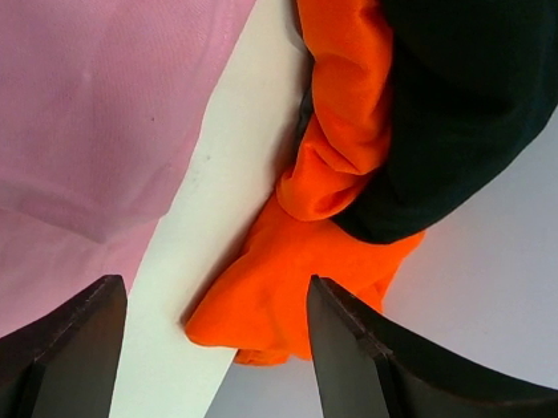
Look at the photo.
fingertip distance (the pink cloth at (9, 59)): 79 mm.
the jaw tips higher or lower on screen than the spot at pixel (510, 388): Higher.
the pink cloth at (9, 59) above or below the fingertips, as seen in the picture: Above.
